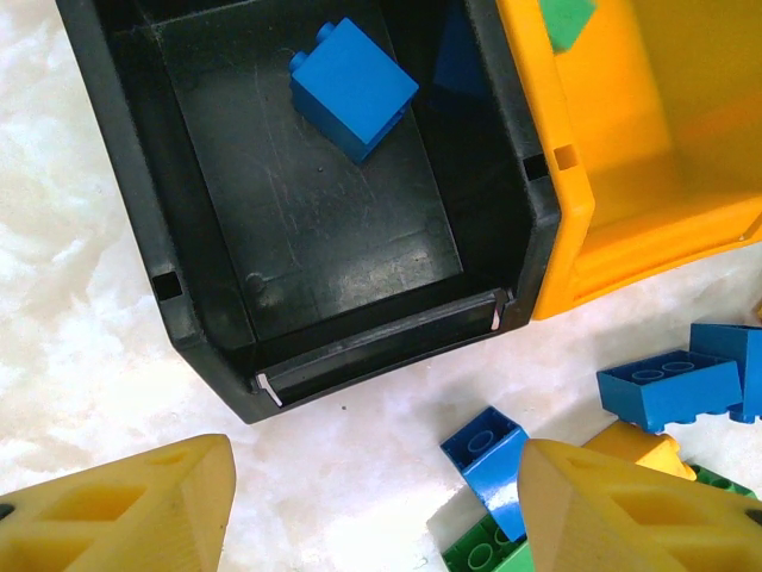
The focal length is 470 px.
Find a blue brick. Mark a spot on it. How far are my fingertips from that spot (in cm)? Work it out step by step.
Where the fingertips would meet: pixel (377, 461), depth: about 9.4 cm
Blue brick: pixel (354, 86), depth: about 17.7 cm
Ahead = object depth - fingertip depth = 17.7 - 9.4 = 8.3 cm
Right of the fingertips: about -0.8 cm
Down from the fingertips: about -11.1 cm
Straight-line distance = sqrt(ahead^2 + right^2 + down^2) = sqrt(8.3^2 + (-0.8)^2 + (-11.1)^2) = 13.9 cm
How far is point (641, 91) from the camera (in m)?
0.227
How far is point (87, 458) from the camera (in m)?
0.200
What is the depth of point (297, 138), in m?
0.206
